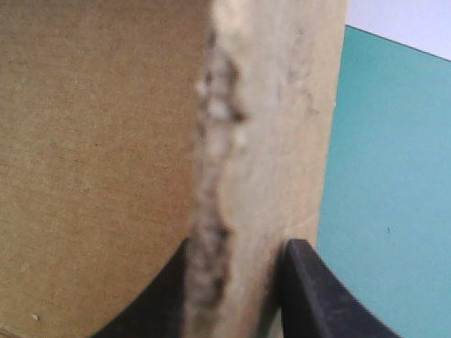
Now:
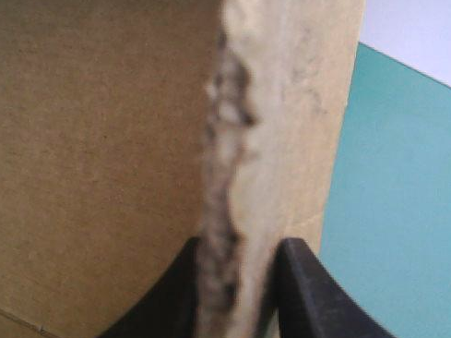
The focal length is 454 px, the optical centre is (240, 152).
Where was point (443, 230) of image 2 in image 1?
[345, 153]
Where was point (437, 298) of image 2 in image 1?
[340, 208]
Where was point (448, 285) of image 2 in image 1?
[349, 197]
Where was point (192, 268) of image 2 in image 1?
on the gripper
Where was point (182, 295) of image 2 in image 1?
on the gripper
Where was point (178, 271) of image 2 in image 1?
on the gripper
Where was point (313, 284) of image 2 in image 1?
on the gripper
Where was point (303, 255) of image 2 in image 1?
on the gripper
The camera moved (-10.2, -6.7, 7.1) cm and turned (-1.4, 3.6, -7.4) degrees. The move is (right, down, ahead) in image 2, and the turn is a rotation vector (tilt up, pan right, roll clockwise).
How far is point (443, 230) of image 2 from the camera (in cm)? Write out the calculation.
Match in image 1: (345, 153)
Lens distortion: small
With the camera's turn undone = (345, 153) rotated by (1.4, -3.6, 7.4) degrees = (315, 154)
Shift in x = 315 - 443 = -128 px
Pixels from centre = 315 - 240 = 75 px
Depth = (focal length * move right - pixels from centre * move ahead) / shift = (454 * (-10.2) - 75 * 7.1) / (-128) = (-4630.8 - 532.5) / (-128) = -5163.3 / (-128) = 40.3 cm
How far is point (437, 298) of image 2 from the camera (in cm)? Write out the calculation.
Match in image 1: (340, 208)
Lens distortion: small
With the camera's turn undone = (340, 208) rotated by (1.4, -3.6, 7.4) degrees = (303, 207)
Shift in x = 303 - 437 = -134 px
Pixels from centre = 303 - 240 = 63 px
Depth = (focal length * move right - pixels from centre * move ahead) / shift = (454 * (-10.2) - 63 * 7.1) / (-134) = (-4630.8 - 447.3) / (-134) = -5078.1 / (-134) = 37.9 cm
